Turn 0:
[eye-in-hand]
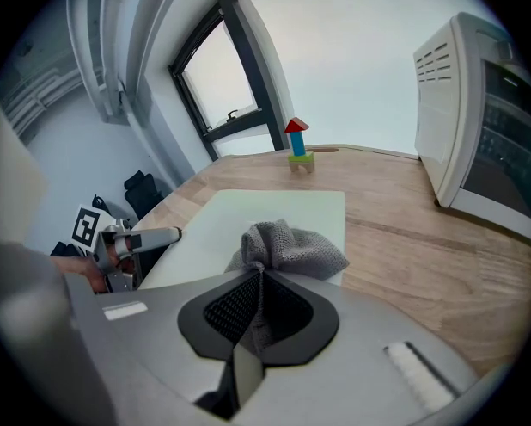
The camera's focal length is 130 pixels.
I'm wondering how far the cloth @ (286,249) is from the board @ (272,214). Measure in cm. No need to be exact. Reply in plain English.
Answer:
Roughly 6cm in a straight line.
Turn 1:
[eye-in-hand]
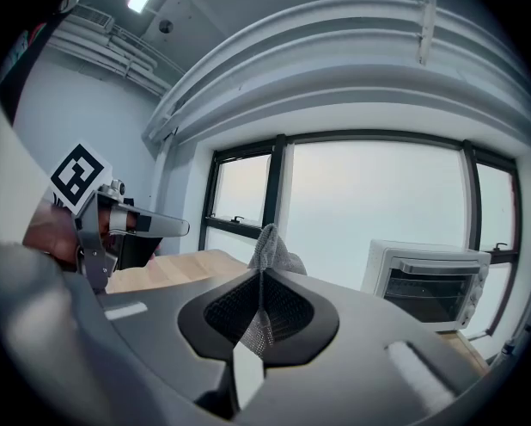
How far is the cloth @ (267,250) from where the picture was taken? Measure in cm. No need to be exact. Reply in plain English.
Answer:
That's 11cm.
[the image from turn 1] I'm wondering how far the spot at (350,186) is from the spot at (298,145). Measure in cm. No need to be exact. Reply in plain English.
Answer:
Approximately 56cm.
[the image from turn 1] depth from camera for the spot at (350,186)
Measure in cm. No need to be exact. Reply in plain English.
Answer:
The depth is 82cm.
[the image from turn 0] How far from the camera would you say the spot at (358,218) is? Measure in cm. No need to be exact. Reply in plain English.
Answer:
Maybe 18cm.
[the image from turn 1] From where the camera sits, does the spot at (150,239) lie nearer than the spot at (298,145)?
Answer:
Yes
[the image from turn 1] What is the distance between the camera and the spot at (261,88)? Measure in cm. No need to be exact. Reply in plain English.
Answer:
Roughly 75cm from the viewpoint.
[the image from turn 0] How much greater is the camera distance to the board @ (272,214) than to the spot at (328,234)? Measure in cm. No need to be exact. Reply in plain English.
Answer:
Around 4cm, I think.
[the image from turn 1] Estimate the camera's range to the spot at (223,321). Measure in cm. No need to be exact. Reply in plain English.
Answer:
It's about 6cm away.
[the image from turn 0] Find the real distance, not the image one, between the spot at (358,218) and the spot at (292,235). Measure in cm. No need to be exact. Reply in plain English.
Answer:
I get 13cm.
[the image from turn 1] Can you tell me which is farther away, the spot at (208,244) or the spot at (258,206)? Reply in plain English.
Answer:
The spot at (208,244) sits farther back.
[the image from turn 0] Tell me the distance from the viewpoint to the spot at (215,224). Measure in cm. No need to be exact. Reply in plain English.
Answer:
The depth is 19cm.
